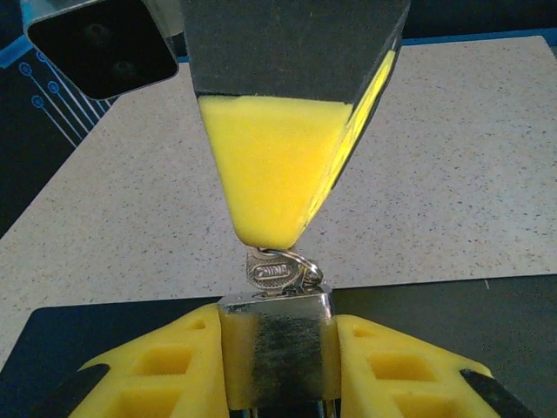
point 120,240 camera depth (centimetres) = 39.6
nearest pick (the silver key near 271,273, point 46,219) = silver key near 271,273
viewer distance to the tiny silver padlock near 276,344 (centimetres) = 8.1
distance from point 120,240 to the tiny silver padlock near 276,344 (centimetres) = 36.5
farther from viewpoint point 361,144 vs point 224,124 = point 361,144
